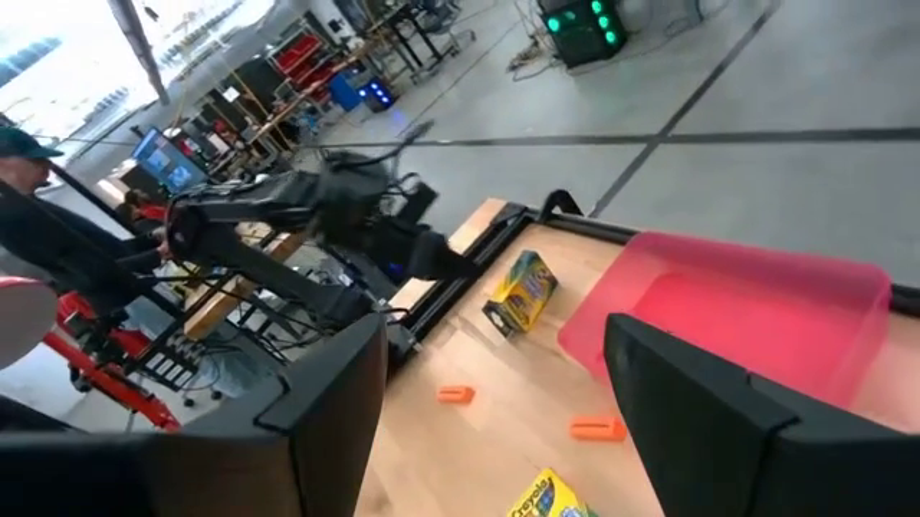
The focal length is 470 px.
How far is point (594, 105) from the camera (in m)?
3.021
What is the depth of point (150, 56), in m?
4.029
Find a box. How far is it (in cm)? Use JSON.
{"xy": [515, 303], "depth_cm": 66.0}
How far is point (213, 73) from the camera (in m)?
4.510
